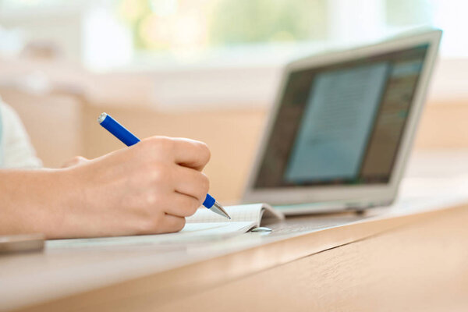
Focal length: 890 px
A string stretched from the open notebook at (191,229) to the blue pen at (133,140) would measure 9.6 centimeters.
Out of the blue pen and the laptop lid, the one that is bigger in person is the laptop lid.
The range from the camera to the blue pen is 69.2 centimeters.
